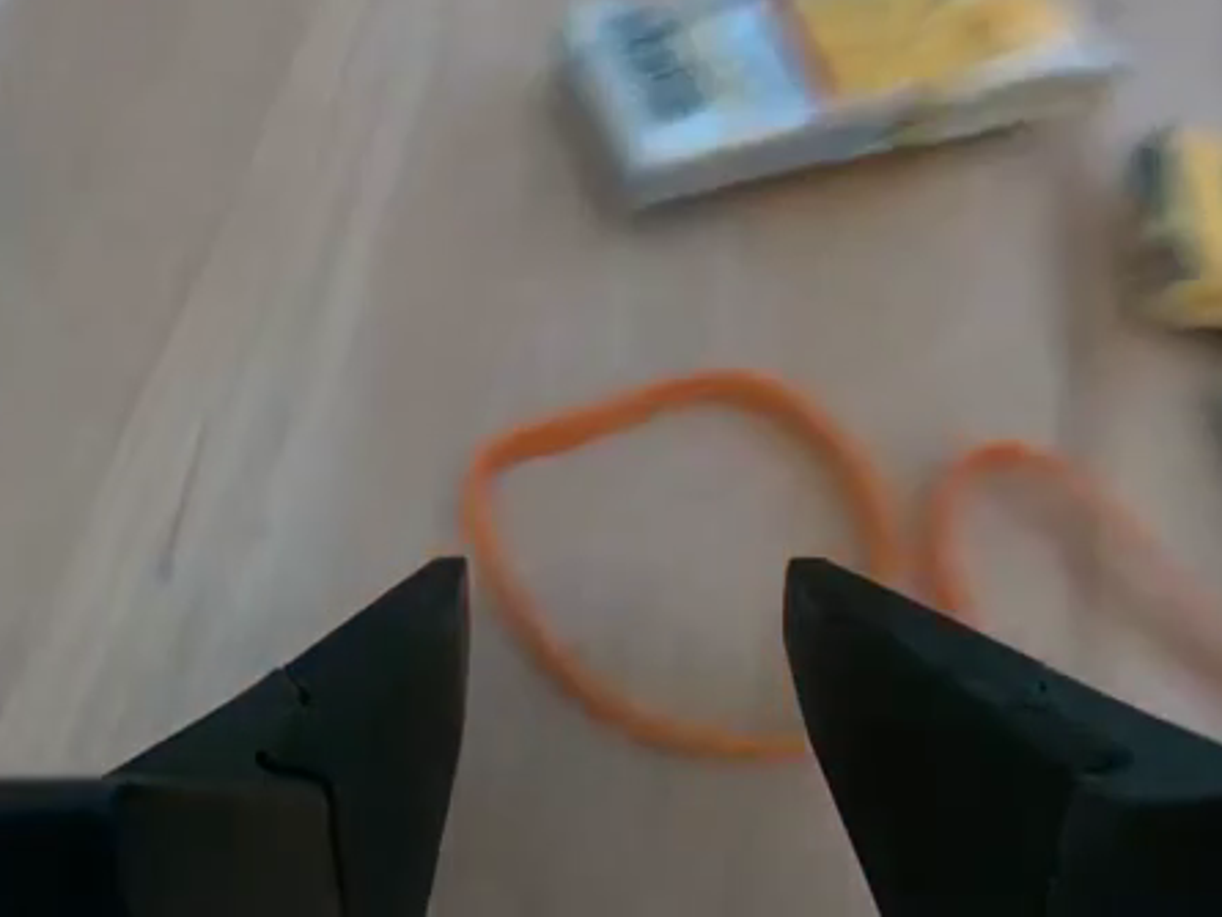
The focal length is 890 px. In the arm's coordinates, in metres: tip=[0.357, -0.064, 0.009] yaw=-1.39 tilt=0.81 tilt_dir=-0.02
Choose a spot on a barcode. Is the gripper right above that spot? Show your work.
Barcode: pixel (646, 34)
Spot straight below the gripper: (596, 619)
Error right in the picture ≈ 0.006 m
Error up in the picture ≈ 0.091 m
Picture right, in the arm's axes = (cos(yaw), sin(yaw)) = (cos(-1.39), sin(-1.39)) = (0.180, -0.984)
Picture up, in the arm's axes = (-sin(yaw), cos(yaw)) = (0.984, 0.180)
Move = error right × picture right + error up × picture up = 0.006 × (0.180, -0.984) + 0.091 × (0.984, 0.180) = (0.091, 0.010) m
Target = tip + move = (0.357, -0.064) + (0.091, 0.010) = (0.448, -0.054) m
Length of the move = √(0.091² + 0.010²) = 0.092 m
Lined up (within 0.02 m)? 0.092 ≥ 0.02, so no
